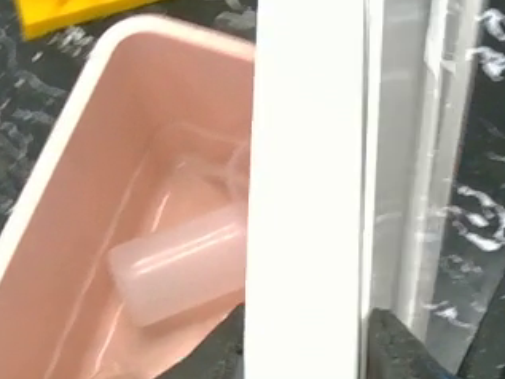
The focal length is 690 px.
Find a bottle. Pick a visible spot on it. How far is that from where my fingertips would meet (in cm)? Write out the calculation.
Where the fingertips would meet: at (314, 318), depth: about 14.9 cm
Bottle: at (180, 269), depth: about 46.1 cm
Forward = object depth - fingertip depth = 46.1 - 14.9 = 31.2 cm
Right of the fingertips: about -9.4 cm
Down from the fingertips: about 0.5 cm
Straight-line distance = sqrt(forward^2 + right^2 + down^2) = sqrt(31.2^2 + (-9.4)^2 + 0.5^2) = 32.6 cm
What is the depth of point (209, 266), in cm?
46.6
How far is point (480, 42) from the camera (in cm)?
59.4
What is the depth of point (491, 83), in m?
0.581
